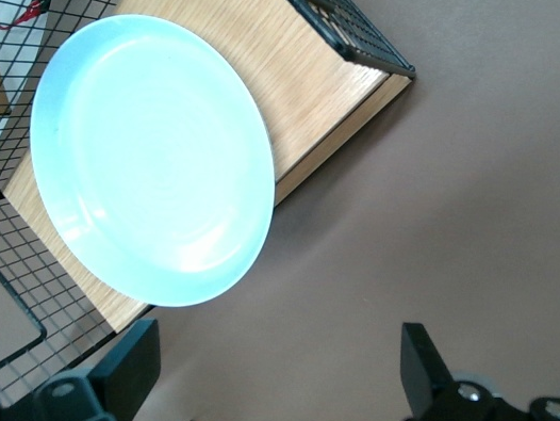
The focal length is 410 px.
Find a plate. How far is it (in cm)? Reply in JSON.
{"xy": [153, 161], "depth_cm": 27.9}
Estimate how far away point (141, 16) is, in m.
0.240
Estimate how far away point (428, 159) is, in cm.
37.9
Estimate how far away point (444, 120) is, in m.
0.367
